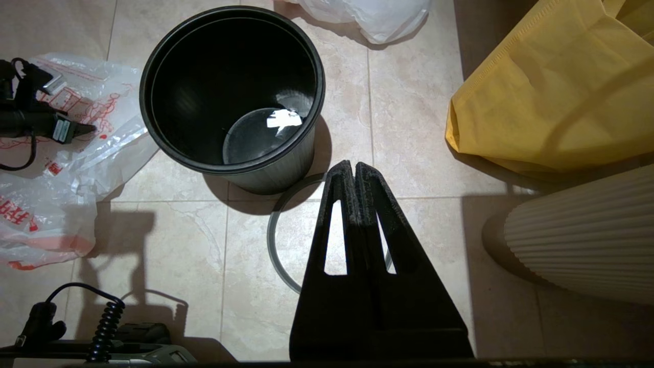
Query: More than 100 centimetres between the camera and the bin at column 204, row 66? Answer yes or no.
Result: No.
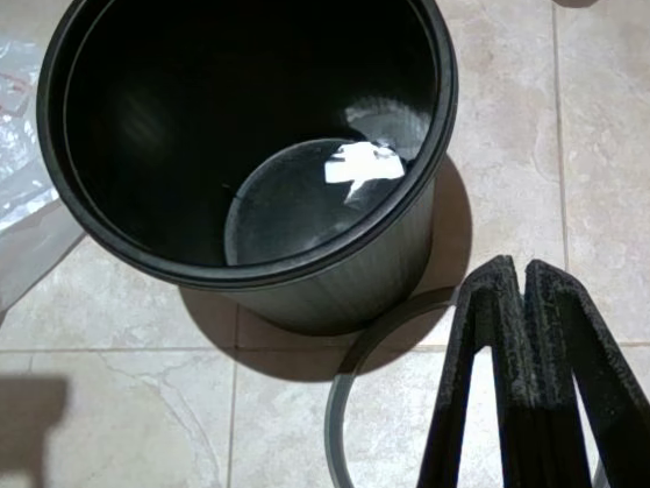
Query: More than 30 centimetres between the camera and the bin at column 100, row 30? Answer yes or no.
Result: Yes.
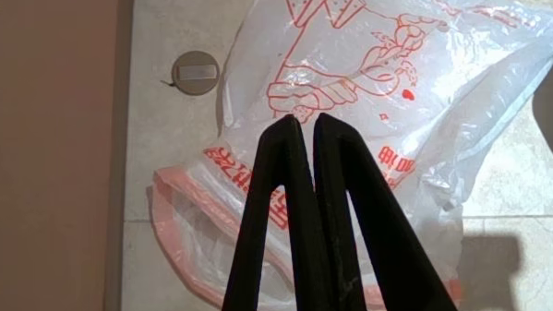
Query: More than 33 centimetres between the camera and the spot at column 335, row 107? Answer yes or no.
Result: Yes.
